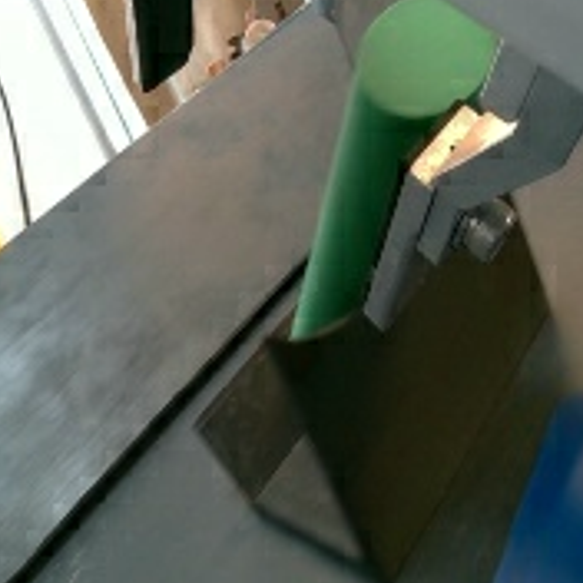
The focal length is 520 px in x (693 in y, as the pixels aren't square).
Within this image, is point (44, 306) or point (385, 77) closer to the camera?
point (385, 77)

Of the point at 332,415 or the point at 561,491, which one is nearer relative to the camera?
the point at 561,491

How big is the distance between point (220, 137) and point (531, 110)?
1.330ft

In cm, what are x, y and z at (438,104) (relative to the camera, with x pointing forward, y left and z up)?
(13.0, -3.6, 3.4)

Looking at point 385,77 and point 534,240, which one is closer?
point 385,77

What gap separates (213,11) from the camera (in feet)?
10.174

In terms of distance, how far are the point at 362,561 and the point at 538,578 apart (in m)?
0.093

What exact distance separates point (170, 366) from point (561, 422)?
12.00 inches

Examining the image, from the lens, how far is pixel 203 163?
0.489m

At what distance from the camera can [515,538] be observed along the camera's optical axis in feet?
0.328

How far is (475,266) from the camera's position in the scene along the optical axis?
8.07 inches

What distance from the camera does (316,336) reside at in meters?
0.160

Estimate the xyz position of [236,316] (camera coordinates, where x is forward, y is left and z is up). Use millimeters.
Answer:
(408, 44, -14)

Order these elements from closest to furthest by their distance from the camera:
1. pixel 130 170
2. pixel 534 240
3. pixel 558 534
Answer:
pixel 558 534, pixel 534 240, pixel 130 170

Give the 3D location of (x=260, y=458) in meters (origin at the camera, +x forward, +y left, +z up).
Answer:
(0.242, 0.015, -0.058)

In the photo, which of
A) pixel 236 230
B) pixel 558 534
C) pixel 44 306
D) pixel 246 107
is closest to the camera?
pixel 558 534

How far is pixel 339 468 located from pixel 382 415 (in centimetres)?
2.1

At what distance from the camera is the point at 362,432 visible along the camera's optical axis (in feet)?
0.558

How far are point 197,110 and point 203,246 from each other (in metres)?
0.142

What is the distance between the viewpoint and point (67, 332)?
38.9cm

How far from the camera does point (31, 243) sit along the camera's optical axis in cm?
43.0

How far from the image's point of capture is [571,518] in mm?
97

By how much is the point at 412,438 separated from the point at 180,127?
0.397 meters
